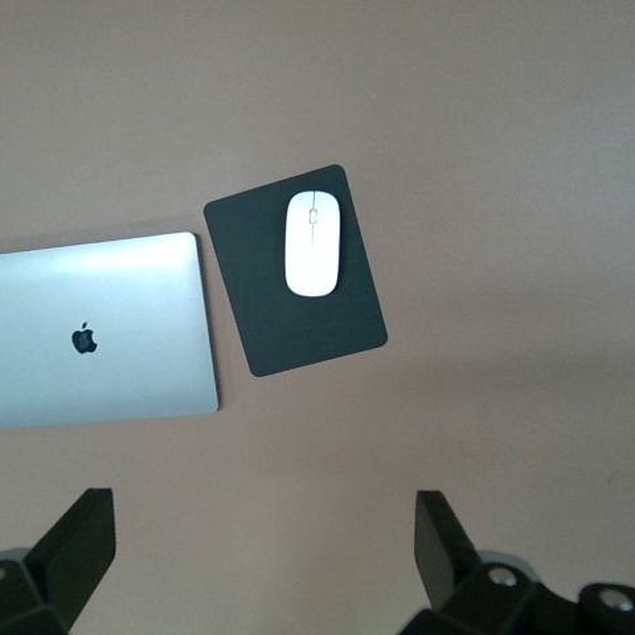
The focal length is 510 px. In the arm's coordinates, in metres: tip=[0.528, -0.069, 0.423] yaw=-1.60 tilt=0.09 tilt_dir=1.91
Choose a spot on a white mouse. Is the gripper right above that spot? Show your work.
White mouse: pixel (311, 252)
Spot straight below the gripper: (320, 332)
Offset right in the picture ≈ -0.008 m
Offset up in the picture ≈ 0.091 m
Picture right, in the arm's axes = (cos(yaw), sin(yaw)) = (cos(-1.60), sin(-1.60)) = (-0.029, -1.000)
Picture up, in the arm's axes = (-sin(yaw), cos(yaw)) = (1.000, -0.029)
Move = offset right × picture right + offset up × picture up = -0.008 × (-0.029, -1.000) + 0.091 × (1.000, -0.029) = (0.091, 0.005) m
New position = tip + move = (0.528, -0.069) + (0.091, 0.005) = (0.619, -0.064) m
Length of the move = √(0.091² + 0.005²) = 0.091 m
Lined up (within 0.02 m)? 0.091 ≥ 0.02, so no
